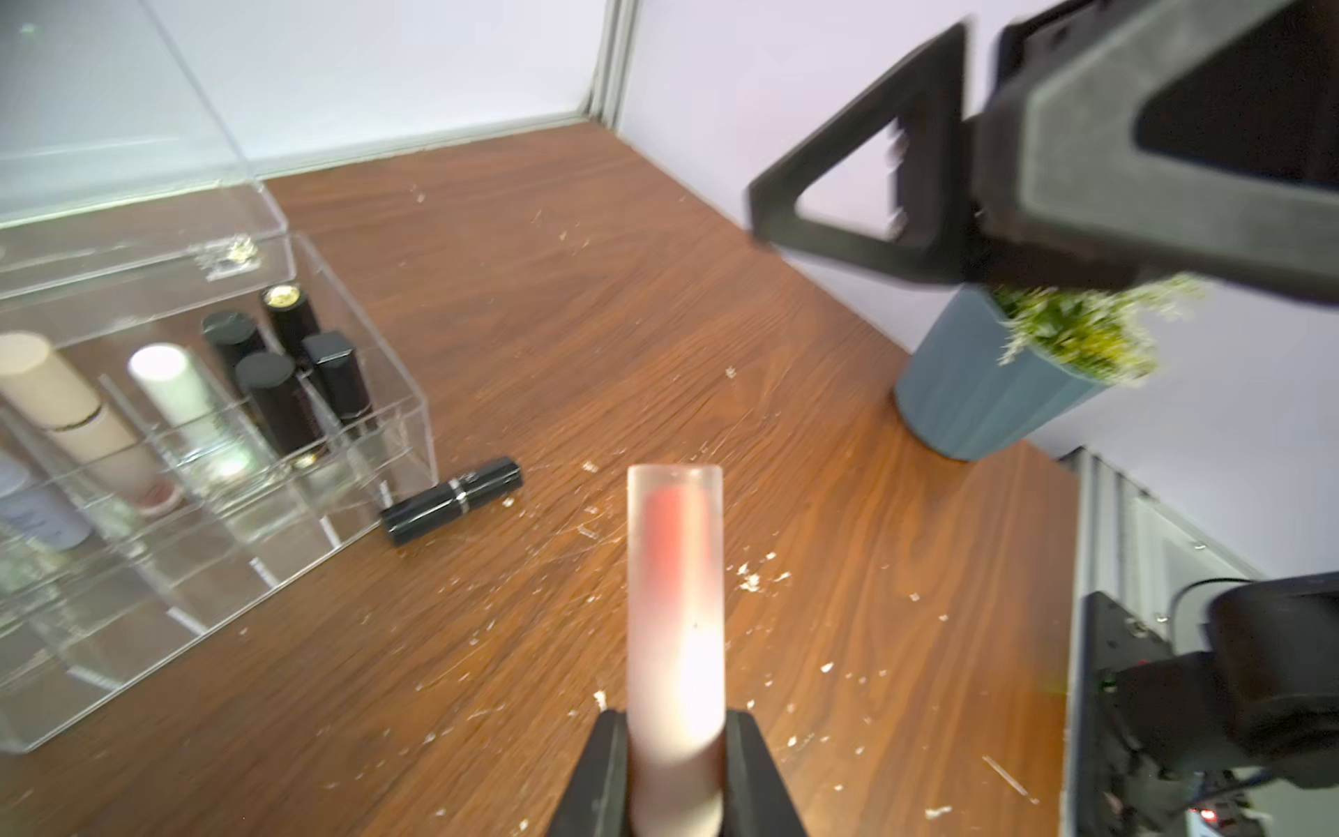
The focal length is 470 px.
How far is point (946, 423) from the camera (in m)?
0.41
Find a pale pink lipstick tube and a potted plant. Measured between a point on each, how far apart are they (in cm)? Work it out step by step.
Pale pink lipstick tube: at (676, 577), depth: about 8.4 cm
Potted plant: at (1015, 356), depth: about 34.1 cm
Difference in the image plane: about 26.5 cm
Depth difference = 34.1 - 8.4 = 25.7 cm
Total distance = sqrt(difference in the image plane^2 + depth difference^2) = sqrt(26.5^2 + 25.7^2) = 36.9 cm
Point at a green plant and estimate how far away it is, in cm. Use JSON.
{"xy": [1081, 326], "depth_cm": 33.0}
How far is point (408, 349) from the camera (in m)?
0.33
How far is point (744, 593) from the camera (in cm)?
30.1
